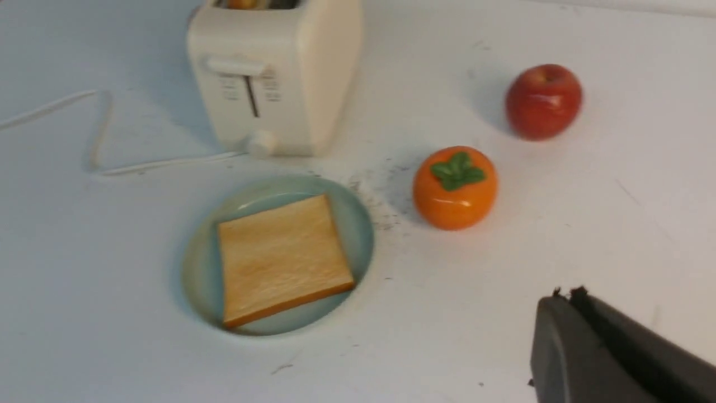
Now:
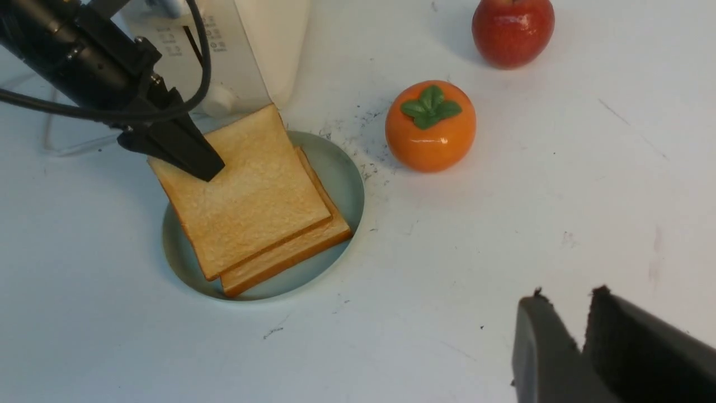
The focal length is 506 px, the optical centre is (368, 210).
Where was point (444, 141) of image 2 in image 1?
[466, 204]
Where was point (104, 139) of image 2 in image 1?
[150, 164]
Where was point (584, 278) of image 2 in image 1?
hidden
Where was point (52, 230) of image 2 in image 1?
[89, 241]
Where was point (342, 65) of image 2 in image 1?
[377, 119]
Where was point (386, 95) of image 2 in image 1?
[415, 152]
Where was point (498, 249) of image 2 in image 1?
[507, 314]
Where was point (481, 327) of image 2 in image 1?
[480, 383]
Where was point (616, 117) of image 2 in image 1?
[633, 200]
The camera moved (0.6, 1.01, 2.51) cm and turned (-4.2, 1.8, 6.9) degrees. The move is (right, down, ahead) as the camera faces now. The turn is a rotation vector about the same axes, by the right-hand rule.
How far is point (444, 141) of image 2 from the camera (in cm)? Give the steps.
Match in image 1: (466, 204)
Lens distortion: small
Corrected for the turn = (466, 204) rotated by (4.2, -1.8, -6.9) degrees = (446, 156)
Parallax in y = 156 - 141 = 15 px
Pixels from centre = 156 - 210 = -54 px
Depth = (focal length * move down - pixels from centre * move ahead) / parallax = (506 * 1.01 - (-54) * 2.51) / 15 = (511.06 - (-135.54)) / 15 = 646.6 / 15 = 43.1 cm
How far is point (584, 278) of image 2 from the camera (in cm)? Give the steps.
Match in image 1: hidden, so can't triangulate
Depth ~ 39.6 cm
